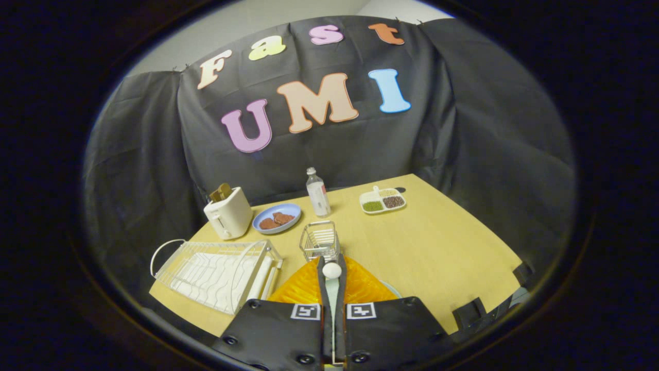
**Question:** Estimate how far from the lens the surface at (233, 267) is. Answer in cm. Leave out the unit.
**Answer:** 38.1

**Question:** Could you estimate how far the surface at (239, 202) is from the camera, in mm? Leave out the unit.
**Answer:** 643

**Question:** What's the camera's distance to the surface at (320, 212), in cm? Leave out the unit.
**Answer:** 61.4

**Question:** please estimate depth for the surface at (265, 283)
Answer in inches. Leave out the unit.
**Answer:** 13.2

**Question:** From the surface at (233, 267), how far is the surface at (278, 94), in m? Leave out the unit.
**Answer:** 0.892

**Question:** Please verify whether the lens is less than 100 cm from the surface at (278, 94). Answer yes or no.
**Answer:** yes

